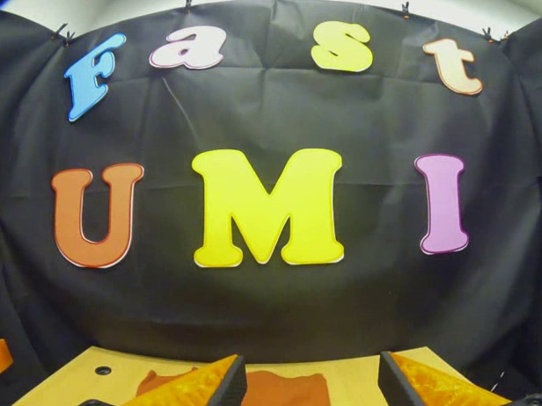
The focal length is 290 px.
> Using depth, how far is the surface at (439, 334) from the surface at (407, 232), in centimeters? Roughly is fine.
40 cm
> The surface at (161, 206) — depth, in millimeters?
650 mm
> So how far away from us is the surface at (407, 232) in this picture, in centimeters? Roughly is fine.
70 cm
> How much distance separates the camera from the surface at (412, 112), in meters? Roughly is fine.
0.78 m
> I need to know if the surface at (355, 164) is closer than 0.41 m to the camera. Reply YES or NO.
NO
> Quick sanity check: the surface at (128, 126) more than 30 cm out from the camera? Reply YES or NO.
YES
